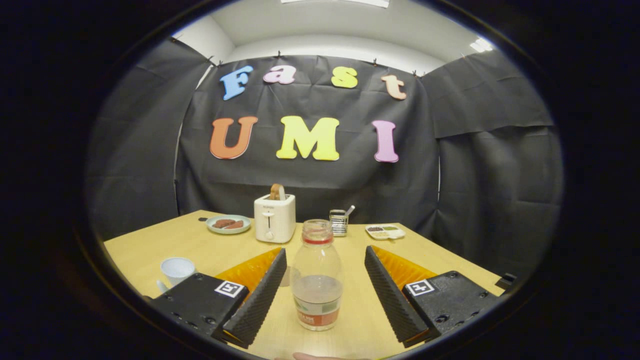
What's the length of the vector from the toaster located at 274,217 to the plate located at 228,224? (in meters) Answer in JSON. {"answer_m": 0.252}
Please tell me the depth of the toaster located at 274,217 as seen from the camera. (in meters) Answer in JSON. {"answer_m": 0.504}
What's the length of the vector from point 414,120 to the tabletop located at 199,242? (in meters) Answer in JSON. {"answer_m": 1.362}
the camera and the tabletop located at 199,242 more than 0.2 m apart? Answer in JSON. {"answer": true}
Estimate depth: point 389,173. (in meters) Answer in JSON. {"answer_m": 0.894}
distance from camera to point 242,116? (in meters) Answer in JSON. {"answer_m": 0.850}
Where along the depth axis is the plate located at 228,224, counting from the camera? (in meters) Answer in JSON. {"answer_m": 0.572}
